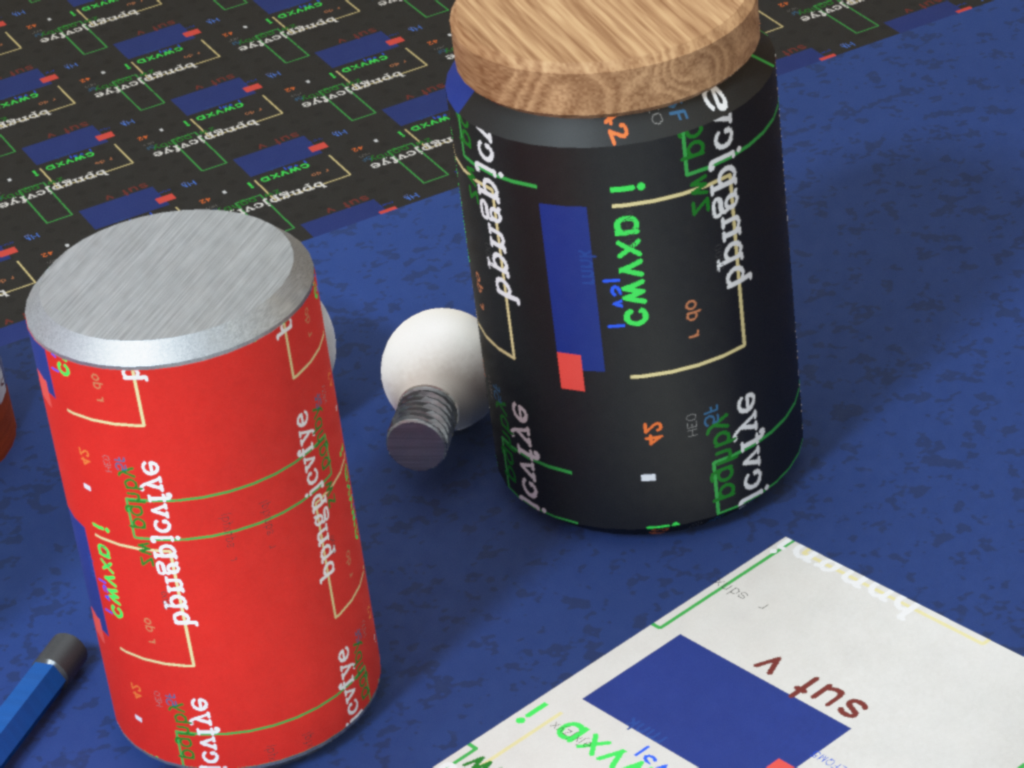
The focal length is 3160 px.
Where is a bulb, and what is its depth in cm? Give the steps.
Position in the image: (432, 385)
Opposite edges: (385, 392), (485, 385)
Apparent size = sqrt((485 - 385)^2 + (392 - 385)^2) = 100 px
Actual size ≈ 2.7 cm
Depth = focal length * actual size / apparent size = 3160 * 2.7 / 100 = 85.3 cm
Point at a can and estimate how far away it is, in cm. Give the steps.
Position in the image: (208, 486)
Opposite edges: (70, 515), (347, 468)
Apparent size = sqrt((347 - 70)^2 + (515 - 468)^2) = 281 px
Actual size ≈ 6.5 cm
Depth = focal length * actual size / apparent size = 3160 * 6.5 / 281 = 73.1 cm
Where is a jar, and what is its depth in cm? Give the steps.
Position in the image: (628, 254)
Opposite edges: (471, 273), (789, 249)
Apparent size = sqrt((789 - 471)^2 + (273 - 249)^2) = 319 px
Actual size ≈ 8.1 cm
Depth = focal length * actual size / apparent size = 3160 * 8.1 / 319 = 80.2 cm
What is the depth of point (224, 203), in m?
2.855
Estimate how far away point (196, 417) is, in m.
0.695
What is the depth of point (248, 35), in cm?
314.7
